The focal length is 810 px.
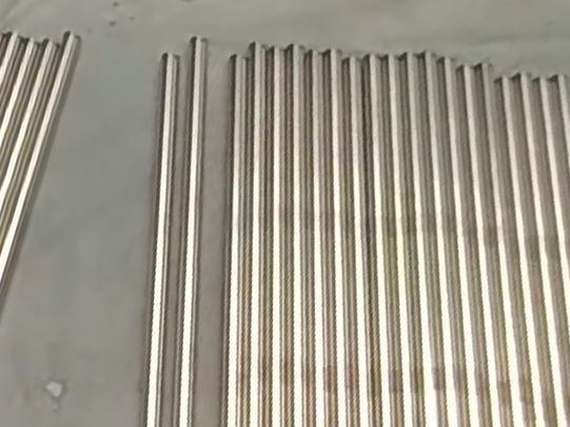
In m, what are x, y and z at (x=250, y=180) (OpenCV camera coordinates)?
(-0.014, -0.013, 0.325)

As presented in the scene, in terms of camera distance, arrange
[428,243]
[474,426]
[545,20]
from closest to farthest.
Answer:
[474,426] → [428,243] → [545,20]

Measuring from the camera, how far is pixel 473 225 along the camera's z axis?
1.061 feet

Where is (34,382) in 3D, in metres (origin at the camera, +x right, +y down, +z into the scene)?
(-0.093, 0.063, 0.294)

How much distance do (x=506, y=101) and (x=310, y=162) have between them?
0.288ft

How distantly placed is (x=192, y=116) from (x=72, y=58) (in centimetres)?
5.9

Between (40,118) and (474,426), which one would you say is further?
(40,118)

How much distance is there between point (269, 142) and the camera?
33.2cm

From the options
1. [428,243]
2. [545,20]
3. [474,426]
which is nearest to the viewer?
[474,426]

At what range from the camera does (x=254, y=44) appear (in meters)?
0.35

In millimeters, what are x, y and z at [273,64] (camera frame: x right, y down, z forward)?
(-5, -62, 347)

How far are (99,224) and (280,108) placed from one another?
8.8cm

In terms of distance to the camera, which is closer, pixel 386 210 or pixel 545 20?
pixel 386 210

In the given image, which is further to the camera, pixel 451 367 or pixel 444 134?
pixel 444 134

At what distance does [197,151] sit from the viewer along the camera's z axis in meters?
0.33

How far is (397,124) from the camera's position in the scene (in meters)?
0.34

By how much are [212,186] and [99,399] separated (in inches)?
3.70

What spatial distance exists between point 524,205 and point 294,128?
0.10 meters

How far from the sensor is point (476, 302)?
12.16 inches

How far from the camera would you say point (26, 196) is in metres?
0.32

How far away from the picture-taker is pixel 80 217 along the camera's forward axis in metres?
0.32

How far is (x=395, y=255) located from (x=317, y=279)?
0.03 metres

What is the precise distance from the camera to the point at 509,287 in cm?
31.2
